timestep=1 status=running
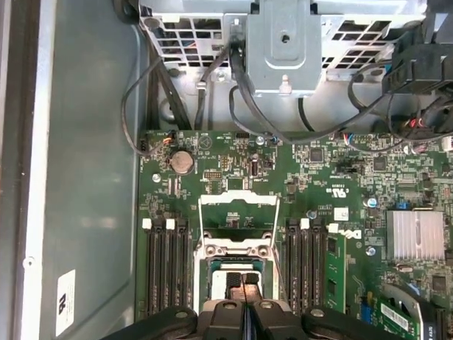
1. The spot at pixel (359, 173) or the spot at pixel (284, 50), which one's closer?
spot at pixel (284, 50)
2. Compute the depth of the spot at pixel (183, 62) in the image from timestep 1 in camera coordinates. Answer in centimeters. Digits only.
27.0
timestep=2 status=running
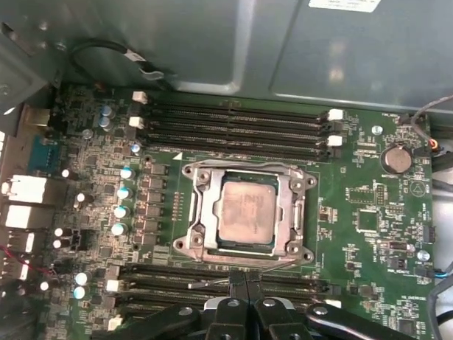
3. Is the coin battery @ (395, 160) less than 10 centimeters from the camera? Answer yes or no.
no
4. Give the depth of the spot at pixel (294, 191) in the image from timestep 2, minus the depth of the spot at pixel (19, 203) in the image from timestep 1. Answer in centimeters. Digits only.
9.9
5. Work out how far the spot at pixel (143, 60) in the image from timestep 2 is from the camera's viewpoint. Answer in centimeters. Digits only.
19.4
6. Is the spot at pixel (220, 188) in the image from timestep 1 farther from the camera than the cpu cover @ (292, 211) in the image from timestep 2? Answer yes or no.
yes
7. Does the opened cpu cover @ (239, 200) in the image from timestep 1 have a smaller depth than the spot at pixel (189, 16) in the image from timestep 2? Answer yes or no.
no
